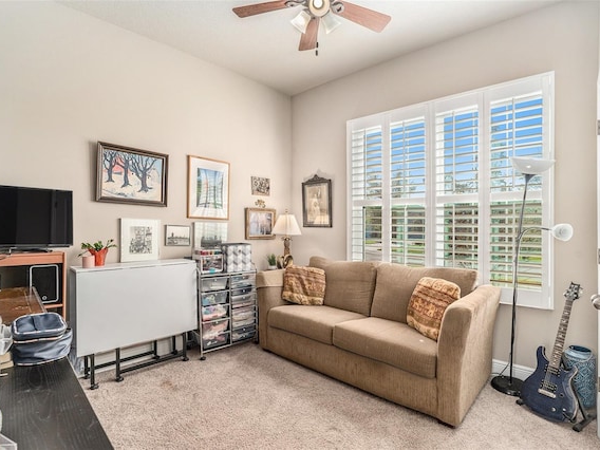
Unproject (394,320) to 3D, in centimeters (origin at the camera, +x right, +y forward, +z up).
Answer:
(81, 285, -82)

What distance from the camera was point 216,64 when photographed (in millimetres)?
3800

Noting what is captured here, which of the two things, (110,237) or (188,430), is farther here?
(110,237)

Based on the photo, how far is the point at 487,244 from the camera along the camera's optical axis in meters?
2.83

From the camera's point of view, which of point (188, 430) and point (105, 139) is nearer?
point (188, 430)

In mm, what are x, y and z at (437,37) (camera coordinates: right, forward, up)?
(1301, 3119, 1767)

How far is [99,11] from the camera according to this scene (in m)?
2.87

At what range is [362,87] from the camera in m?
3.82

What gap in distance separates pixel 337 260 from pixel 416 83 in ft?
6.90

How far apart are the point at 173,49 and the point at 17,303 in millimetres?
2722

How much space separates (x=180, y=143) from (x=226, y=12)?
1.32 metres

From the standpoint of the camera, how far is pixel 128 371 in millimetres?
2886

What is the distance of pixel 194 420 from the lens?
2171 mm

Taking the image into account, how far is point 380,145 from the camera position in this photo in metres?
3.62

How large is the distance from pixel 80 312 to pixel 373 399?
2.24m

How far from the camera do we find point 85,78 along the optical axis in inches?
115

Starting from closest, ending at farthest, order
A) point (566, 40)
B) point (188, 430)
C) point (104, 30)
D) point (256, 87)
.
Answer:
point (188, 430) → point (566, 40) → point (104, 30) → point (256, 87)

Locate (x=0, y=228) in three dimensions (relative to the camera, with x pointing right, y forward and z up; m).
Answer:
(-2.05, 2.35, -0.02)

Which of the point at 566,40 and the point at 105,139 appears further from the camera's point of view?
the point at 105,139

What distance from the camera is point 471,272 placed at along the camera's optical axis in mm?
2650

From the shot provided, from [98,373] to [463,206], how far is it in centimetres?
349

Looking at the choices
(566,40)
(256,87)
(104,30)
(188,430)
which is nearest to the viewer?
(188,430)

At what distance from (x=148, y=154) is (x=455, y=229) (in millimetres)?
2973
